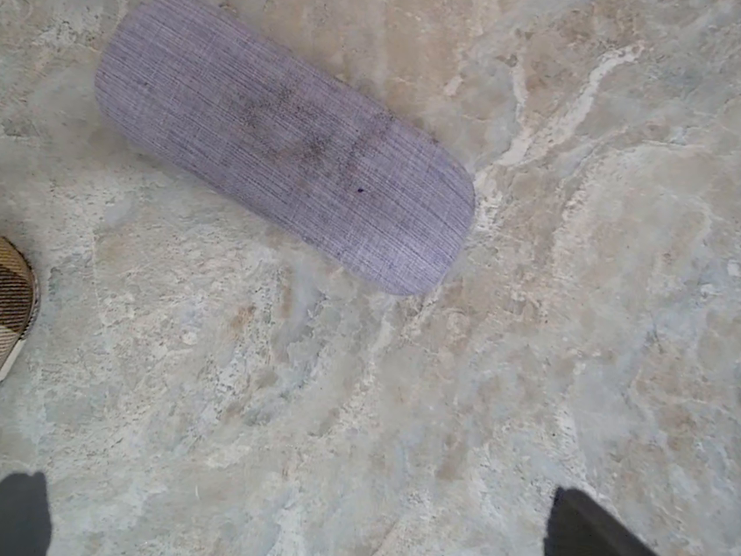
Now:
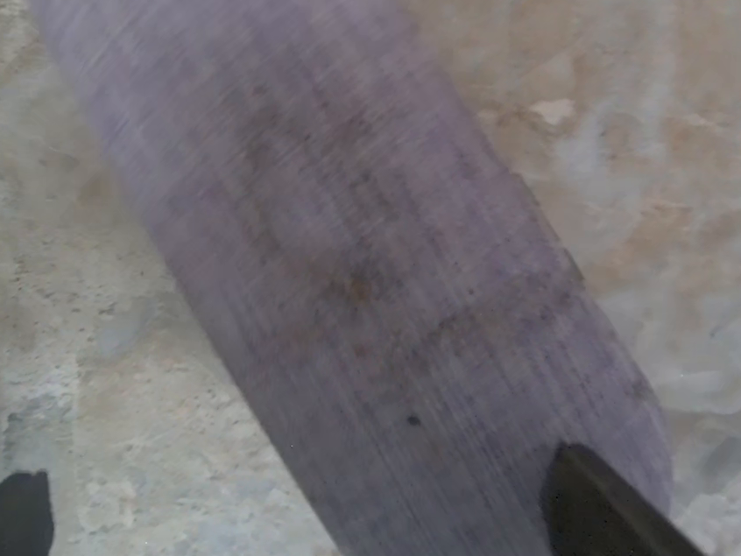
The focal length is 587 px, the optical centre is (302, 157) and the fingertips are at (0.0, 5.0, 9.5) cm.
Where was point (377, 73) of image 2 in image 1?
[284, 70]
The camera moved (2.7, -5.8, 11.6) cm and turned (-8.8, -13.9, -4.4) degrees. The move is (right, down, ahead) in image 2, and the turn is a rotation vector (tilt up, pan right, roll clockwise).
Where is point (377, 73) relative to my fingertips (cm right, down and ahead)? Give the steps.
In image 1: (284, 70)
Lens distortion: small, but non-square pixels can throw off triangulation
Estimated depth ≈ 9.8 cm
Right of the camera = (x − centre x) × depth / focal length = (377 − 302) × 9.8 / 587 = 1.3 cm
Down from the camera = (y − centre y) × depth / focal length = (73 − 157) × 9.8 / 587 = -1.4 cm
Offset = (right, down, depth) − fingertips = (1.3, -1.4, 9.8) − (0.0, 5.0, 9.5) = (1.3, -6.4, 0.3) cm
Between the fingers? no
